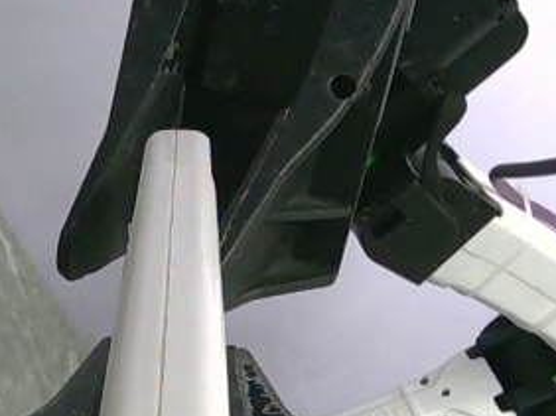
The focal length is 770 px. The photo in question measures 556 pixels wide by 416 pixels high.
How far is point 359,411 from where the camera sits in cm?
56.4

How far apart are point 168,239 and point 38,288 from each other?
689 mm

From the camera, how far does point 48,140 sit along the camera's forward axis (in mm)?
816

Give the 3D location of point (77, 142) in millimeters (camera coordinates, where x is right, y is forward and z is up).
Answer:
(-214, 819, 69)

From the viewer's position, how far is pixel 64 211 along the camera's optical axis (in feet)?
2.720

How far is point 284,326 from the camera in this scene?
34.02 inches

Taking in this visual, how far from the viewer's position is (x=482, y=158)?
855 mm

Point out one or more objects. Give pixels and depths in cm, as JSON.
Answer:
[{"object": "remote control", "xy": [172, 245], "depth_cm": 12.9}]

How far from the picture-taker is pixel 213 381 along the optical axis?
96mm

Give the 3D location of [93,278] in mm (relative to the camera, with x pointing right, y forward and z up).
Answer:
(-202, 831, -78)

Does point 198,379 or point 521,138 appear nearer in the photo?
point 198,379

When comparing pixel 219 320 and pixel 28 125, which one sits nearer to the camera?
pixel 219 320

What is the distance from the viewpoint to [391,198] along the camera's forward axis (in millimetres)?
354

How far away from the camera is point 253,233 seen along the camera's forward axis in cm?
20.7

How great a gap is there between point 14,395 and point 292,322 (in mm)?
345

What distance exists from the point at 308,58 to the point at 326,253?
63mm

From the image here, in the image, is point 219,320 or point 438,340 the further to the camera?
point 438,340

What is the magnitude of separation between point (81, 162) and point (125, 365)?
2.474 ft
